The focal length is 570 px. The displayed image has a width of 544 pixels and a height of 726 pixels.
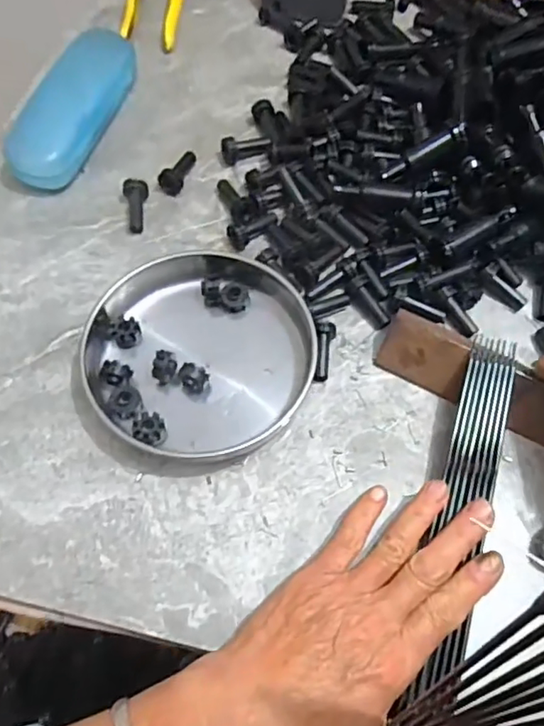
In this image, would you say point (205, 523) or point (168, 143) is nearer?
point (205, 523)

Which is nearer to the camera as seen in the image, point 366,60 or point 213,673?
point 213,673

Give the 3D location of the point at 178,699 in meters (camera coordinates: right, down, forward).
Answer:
(-0.042, 0.153, 0.253)

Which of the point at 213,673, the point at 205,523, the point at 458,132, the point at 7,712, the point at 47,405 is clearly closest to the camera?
the point at 213,673

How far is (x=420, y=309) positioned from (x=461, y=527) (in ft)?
0.51

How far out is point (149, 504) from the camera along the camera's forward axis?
0.34 m

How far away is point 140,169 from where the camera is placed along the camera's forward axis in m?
0.46

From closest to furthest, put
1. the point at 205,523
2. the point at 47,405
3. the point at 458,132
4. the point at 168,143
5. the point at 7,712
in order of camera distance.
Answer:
the point at 205,523, the point at 47,405, the point at 458,132, the point at 168,143, the point at 7,712

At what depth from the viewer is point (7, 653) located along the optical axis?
2.720ft

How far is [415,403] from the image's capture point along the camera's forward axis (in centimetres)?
36.3

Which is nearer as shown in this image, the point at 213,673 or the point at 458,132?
the point at 213,673

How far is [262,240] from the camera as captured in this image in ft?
1.40

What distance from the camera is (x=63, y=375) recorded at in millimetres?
379

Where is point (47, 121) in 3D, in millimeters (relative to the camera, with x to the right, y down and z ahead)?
(-161, -174, 444)

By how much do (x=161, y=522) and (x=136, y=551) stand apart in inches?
0.81

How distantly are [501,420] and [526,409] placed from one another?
38 mm

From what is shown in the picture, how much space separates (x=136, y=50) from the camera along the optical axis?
1.703 feet

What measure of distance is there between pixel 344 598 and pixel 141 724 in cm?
10.8

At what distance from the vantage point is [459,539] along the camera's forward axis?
294 millimetres

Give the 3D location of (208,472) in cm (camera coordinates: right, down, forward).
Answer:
(-3.8, 6.7, 34.5)

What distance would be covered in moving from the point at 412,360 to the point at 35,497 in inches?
9.60

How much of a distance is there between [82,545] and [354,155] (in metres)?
0.34

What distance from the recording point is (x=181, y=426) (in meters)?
0.36
